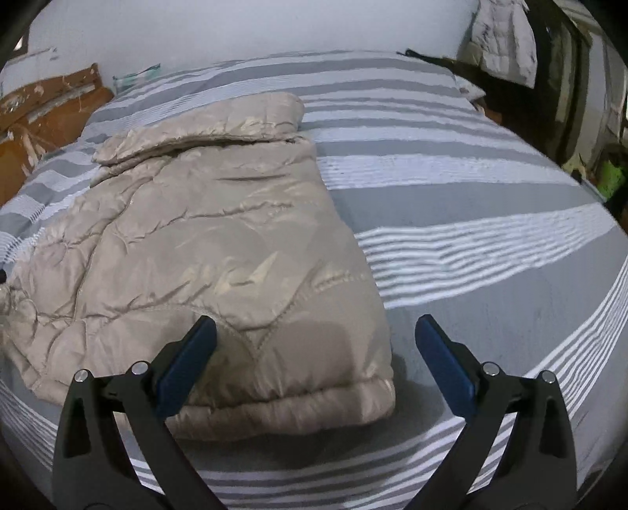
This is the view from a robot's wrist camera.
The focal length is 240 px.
How much farther from the viewer is the spot at pixel <254, 64> than the spot at pixel <439, 430>? Answer: Approximately 29.8 inches.
Please determine how far apart the spot at pixel <169, 104> and the spot at pixel <254, 64> are. Answer: Looks like 18.0 inches.
Measure the straight-line distance from the spot at pixel <439, 430> to the spot at pixel <400, 360>. Answer: Best guess: 3.3 inches.
the depth at the spot at pixel <391, 283>? Answer: Roughly 10.4 inches from the viewpoint.
